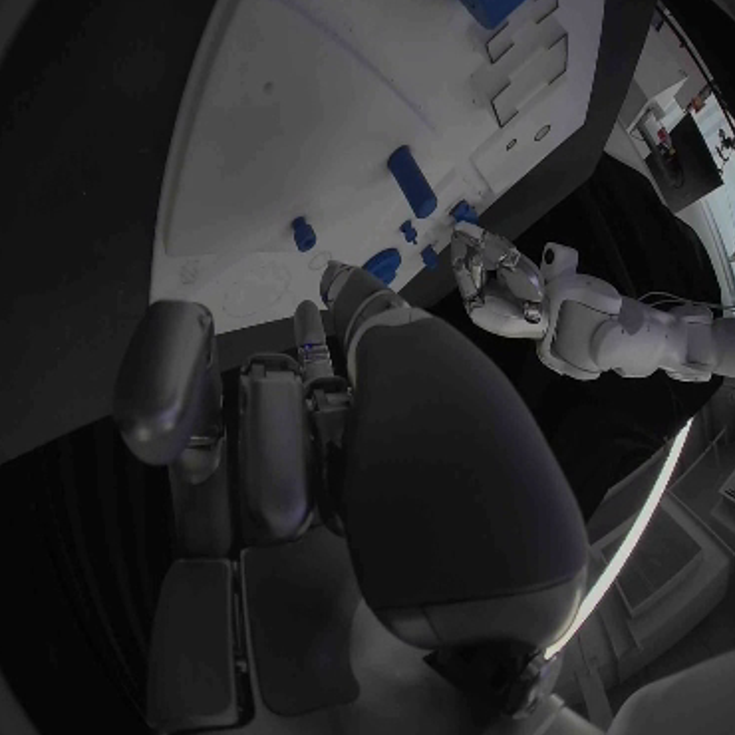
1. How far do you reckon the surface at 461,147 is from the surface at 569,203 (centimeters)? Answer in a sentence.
Going straight from the surface at 461,147 to the surface at 569,203 covers 135.4 cm.
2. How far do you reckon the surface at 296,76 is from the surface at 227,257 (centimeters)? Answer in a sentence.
Going straight from the surface at 296,76 to the surface at 227,257 covers 11.0 cm.
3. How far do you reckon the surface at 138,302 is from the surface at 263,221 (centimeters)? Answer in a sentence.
Going straight from the surface at 138,302 to the surface at 263,221 covers 10.4 cm.
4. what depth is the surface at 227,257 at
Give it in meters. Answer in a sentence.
The camera sees the surface at 227,257 at a depth of 0.160 m.
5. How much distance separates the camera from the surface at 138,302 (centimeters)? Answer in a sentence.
The z-distance from the camera to the surface at 138,302 is 14.2 cm.
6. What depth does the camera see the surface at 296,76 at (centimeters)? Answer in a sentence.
The estimated depth of the surface at 296,76 from the camera is 7.8 cm.
